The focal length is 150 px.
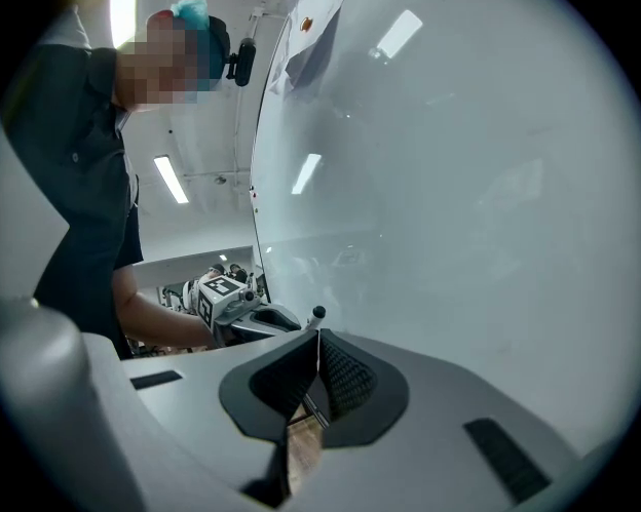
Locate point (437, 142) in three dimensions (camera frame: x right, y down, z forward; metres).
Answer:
(0.071, -0.070, 0.068)

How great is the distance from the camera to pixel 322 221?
213mm

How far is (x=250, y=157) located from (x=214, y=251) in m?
2.37

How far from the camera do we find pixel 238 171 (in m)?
2.40

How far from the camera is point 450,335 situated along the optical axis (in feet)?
0.27

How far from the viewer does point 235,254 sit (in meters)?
3.88

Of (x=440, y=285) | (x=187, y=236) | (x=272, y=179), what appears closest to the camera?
(x=440, y=285)

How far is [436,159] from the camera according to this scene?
7.3 cm

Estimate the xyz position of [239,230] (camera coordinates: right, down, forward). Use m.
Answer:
(-2.081, -0.659, 3.724)

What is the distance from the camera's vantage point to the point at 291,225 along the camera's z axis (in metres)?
0.33

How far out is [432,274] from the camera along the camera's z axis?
94mm

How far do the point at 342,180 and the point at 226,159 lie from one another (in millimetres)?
2830

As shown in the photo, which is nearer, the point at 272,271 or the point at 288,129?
the point at 288,129

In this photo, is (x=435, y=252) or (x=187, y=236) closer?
(x=435, y=252)

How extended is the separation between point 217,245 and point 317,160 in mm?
4047

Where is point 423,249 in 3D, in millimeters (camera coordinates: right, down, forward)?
(73, -4, 97)

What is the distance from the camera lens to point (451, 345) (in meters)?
0.08

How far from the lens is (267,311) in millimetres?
262

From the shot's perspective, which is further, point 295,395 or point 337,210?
point 337,210

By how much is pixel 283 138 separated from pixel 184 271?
434.7 centimetres

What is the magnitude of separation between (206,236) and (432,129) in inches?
166.09

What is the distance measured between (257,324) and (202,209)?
421.4 cm

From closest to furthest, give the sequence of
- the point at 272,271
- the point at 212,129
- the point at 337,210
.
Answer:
the point at 337,210
the point at 272,271
the point at 212,129
